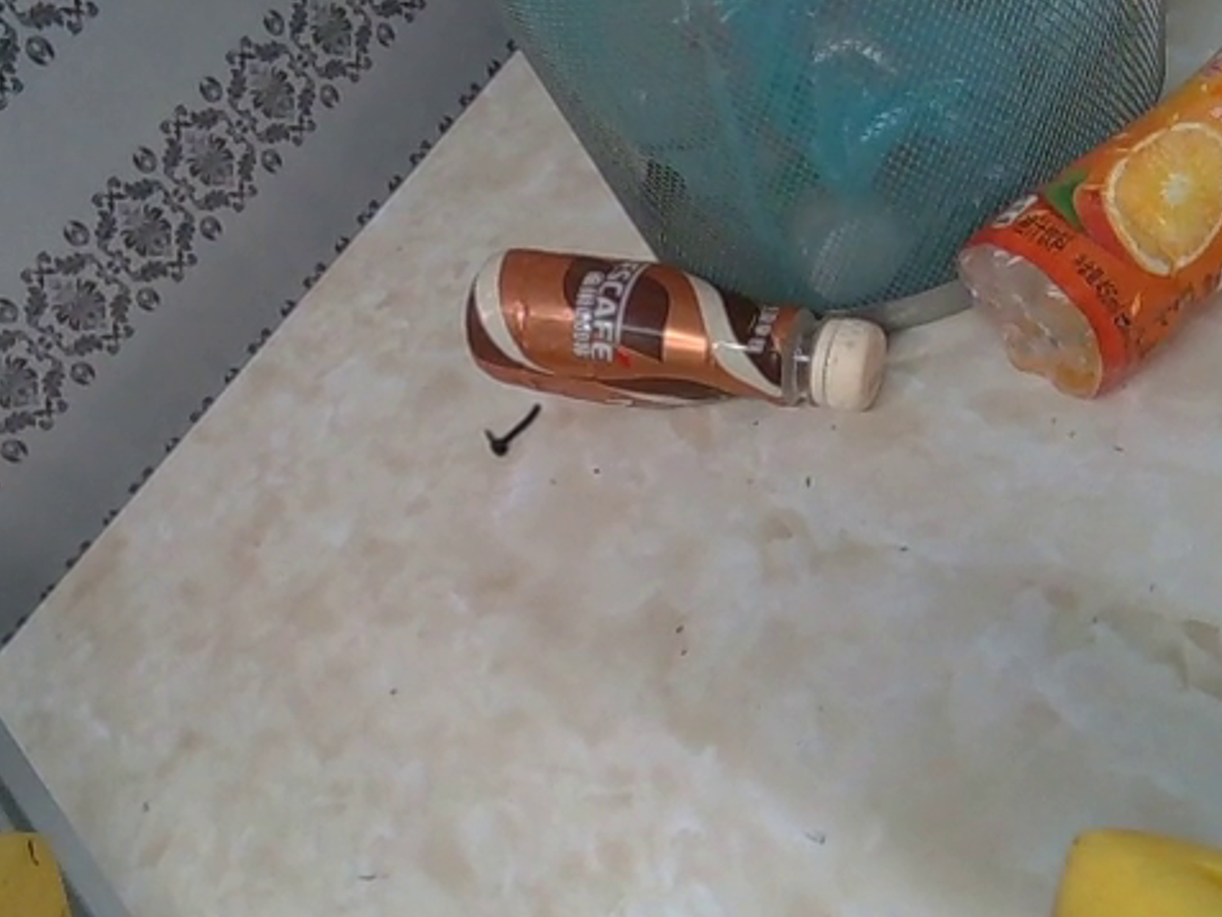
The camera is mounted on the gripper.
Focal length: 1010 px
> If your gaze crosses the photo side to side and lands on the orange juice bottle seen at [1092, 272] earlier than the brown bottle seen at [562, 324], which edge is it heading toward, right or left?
left
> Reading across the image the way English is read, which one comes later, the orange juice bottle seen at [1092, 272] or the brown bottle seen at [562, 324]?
the orange juice bottle
